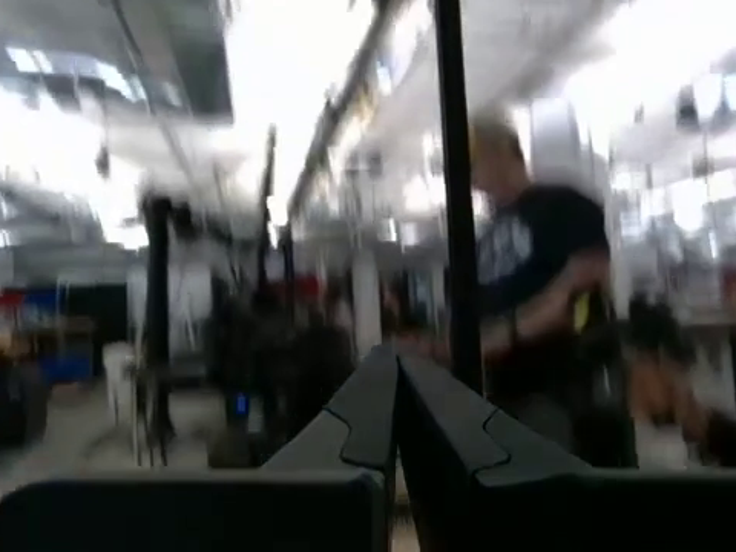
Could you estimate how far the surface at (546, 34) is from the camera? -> 316.1 centimeters
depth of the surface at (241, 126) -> 387.5 centimeters
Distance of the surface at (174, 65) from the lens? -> 337.2 centimeters
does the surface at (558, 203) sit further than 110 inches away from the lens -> no
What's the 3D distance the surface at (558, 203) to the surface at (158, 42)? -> 301.5 centimeters
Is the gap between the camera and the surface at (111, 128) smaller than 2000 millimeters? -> no
